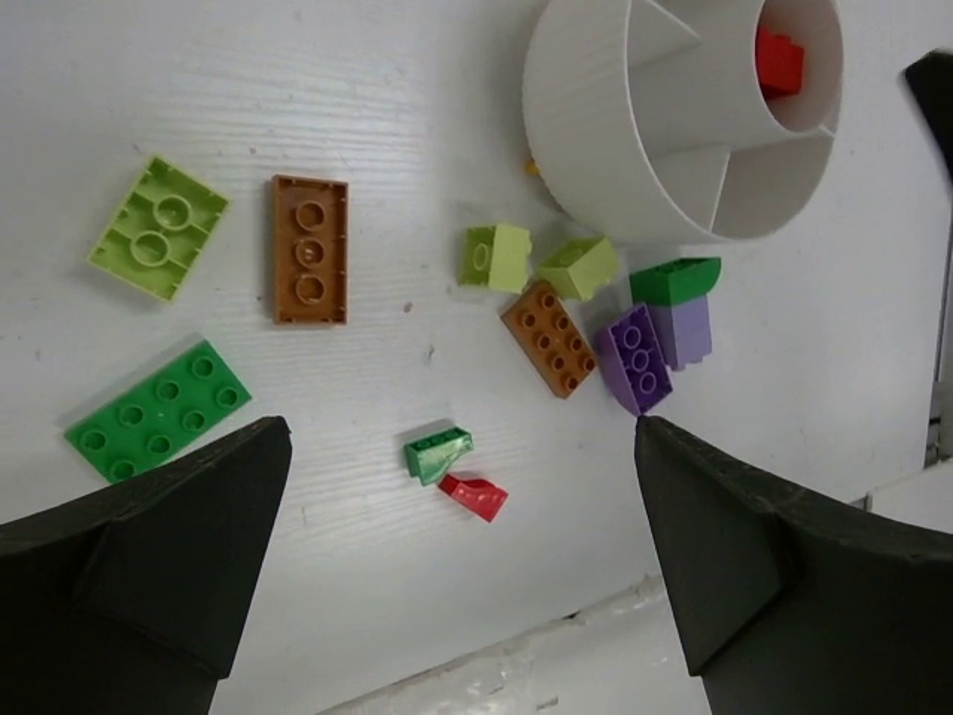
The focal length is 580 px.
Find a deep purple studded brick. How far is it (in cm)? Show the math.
Location: (627, 346)
Edge pixels: (601, 372), (659, 352)
Apparent size = sqrt((659 - 601)**2 + (372 - 352)**2) = 61 px
Real size ~ 3.8 cm
Distance = focal length * real size / apparent size = 580 * 3.8 / 61 = 36.1 cm
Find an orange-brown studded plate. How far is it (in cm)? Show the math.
Location: (308, 204)
Edge pixels: (310, 179), (310, 322)
Apparent size = 322 - 179 = 143 px
Real size ~ 6.2 cm
Distance = focal length * real size / apparent size = 580 * 6.2 / 143 = 25.1 cm
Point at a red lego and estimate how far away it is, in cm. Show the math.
Location: (478, 495)
Edge pixels: (447, 476), (499, 508)
Apparent size = sqrt((499 - 447)**2 + (508 - 476)**2) = 61 px
Real size ~ 3.4 cm
Distance = focal length * real size / apparent size = 580 * 3.4 / 61 = 32.3 cm
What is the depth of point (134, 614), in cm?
8.6
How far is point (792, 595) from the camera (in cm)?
7.5
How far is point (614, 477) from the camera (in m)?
0.382
